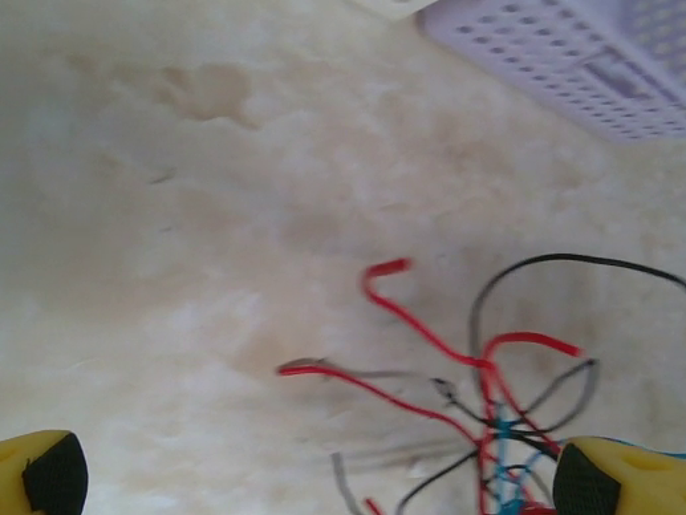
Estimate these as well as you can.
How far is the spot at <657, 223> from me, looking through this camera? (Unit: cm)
I'd say 49.6 cm.
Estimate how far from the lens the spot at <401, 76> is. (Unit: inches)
11.6 in, roughly.
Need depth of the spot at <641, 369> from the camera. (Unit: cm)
Around 45.4 cm.
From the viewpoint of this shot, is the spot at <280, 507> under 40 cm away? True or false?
true
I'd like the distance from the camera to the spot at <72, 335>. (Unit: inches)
7.0 in.
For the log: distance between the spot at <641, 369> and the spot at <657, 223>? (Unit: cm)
Close to 13.8 cm.
